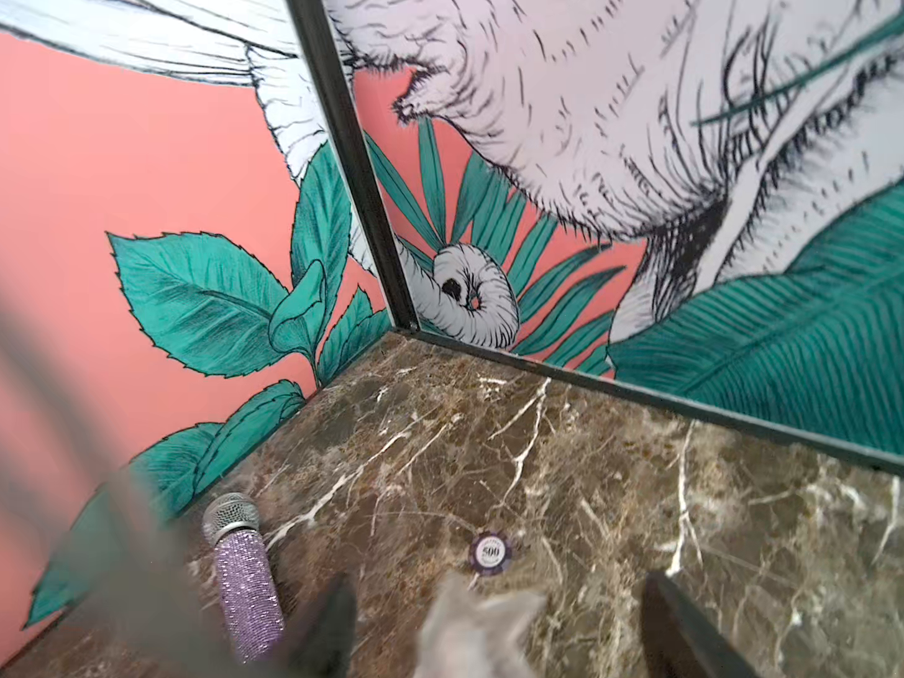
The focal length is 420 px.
How close are the fingertips to the blurred pale bulb seen at (473, 652), distance-wise in metres?
=> About 0.286 m.
The poker chip seen at (491, 554): still ahead of the fingertips after they advance 0.48 m in the direction they face? Return a boolean.
=> False
Depth reading at the purple glitter microphone seen at (246, 588) in metres?
=> I'd say 0.358 m.
Is the purple glitter microphone seen at (246, 588) left or right of the robot hand?
=> Left, judging by the image.
lateral delta fingertips to the poker chip seen at (491, 554)
Answer in metres.
=> 0.004 m to the left or so.
